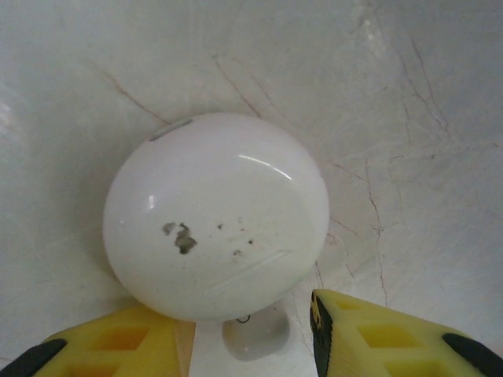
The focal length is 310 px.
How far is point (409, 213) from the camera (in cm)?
10.3
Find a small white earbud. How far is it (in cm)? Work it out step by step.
Location: (255, 336)
Opposite edges: (226, 346), (288, 323)
Size in pixels = √((288 − 226)² + (346 − 323)²) = 66 px
Actual size ≈ 2.3 cm
Depth = focal length × actual size ÷ size in pixels = 310 × 2.3 ÷ 66 = 10.8 cm
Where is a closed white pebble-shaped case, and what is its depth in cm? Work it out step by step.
Location: (216, 216)
Opposite edges: (112, 269), (317, 166)
Size in pixels = √((317 − 112)² + (269 − 166)²) = 229 px
Actual size ≈ 4.7 cm
Depth = focal length × actual size ÷ size in pixels = 310 × 4.7 ÷ 229 = 6.4 cm
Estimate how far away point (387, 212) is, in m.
0.100
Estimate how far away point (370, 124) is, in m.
0.082
